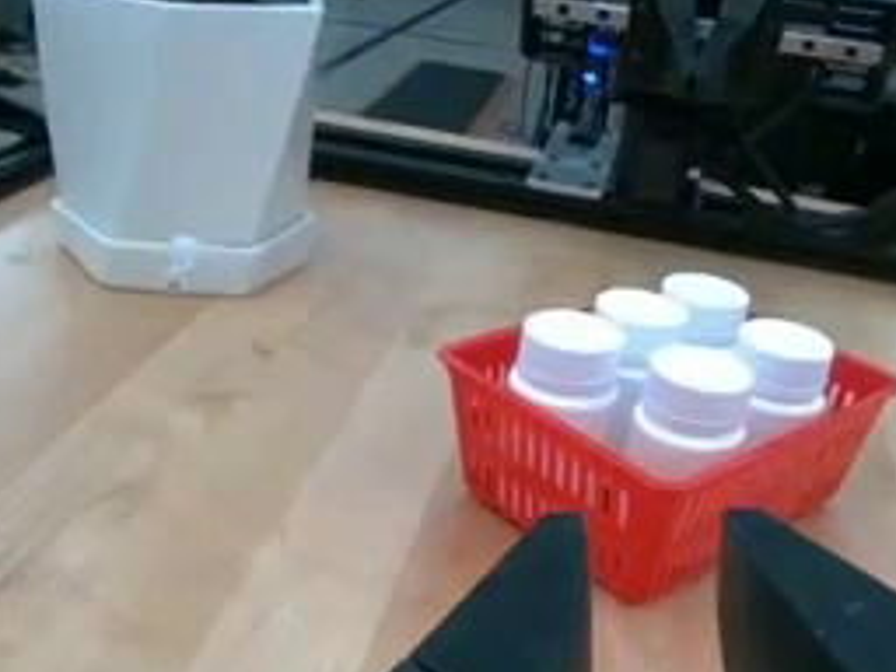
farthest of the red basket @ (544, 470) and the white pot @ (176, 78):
The white pot.
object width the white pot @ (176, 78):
0.12 meters.
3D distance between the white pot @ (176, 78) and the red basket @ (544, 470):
0.26 meters.
